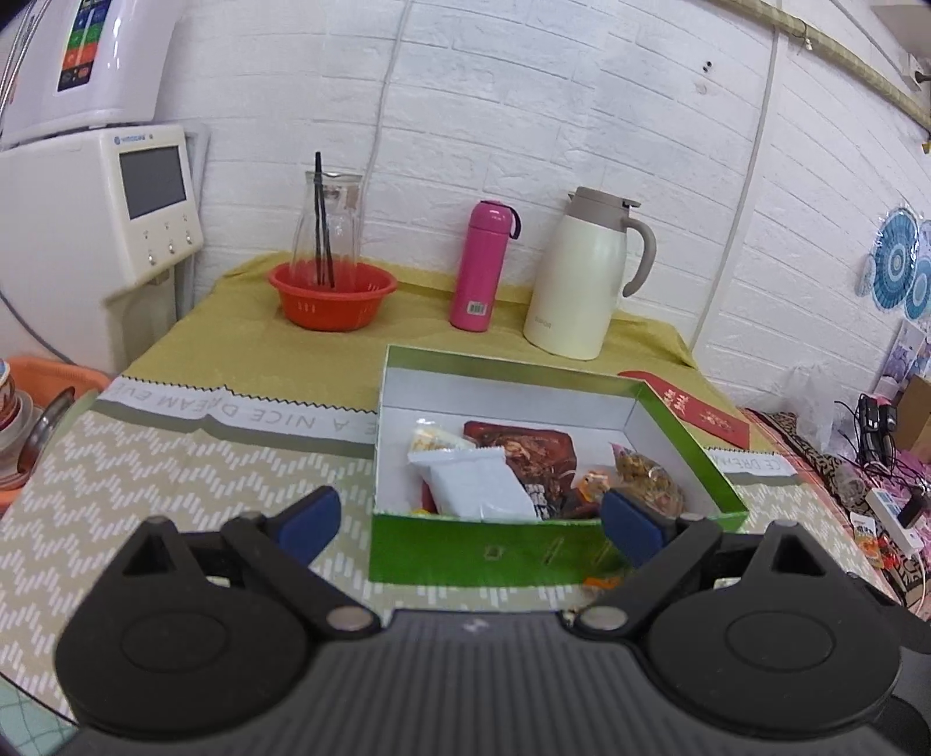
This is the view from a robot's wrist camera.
Prompt: Which one's further back, the green box located at 447,389 or the orange-red basket located at 308,308? Answer in a sentence.
Response: The orange-red basket is further away.

Prompt: Let me know whether the pink flask located at 493,218 exceeds 3 cm in width.
Response: yep

Prompt: How long does the pink flask located at 493,218 measure from end to end? Tell me briefly.
Response: Roughly 20 cm.

Prompt: Please compare the white packet located at 473,484 and the pink flask located at 493,218 and say which is nearer to the camera. Answer in a sentence.
Response: The white packet sits closer.

